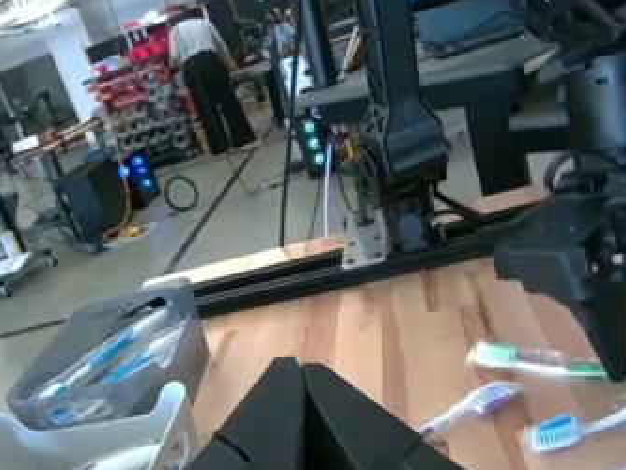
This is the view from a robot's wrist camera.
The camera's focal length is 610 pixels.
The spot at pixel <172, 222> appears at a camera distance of 4.34 metres.
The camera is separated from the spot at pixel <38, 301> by 3.63 metres.
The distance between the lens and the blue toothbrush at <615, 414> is 0.40 metres.
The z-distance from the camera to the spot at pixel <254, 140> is 5.42 metres.
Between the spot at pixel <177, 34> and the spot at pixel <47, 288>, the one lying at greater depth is the spot at pixel <177, 34>.
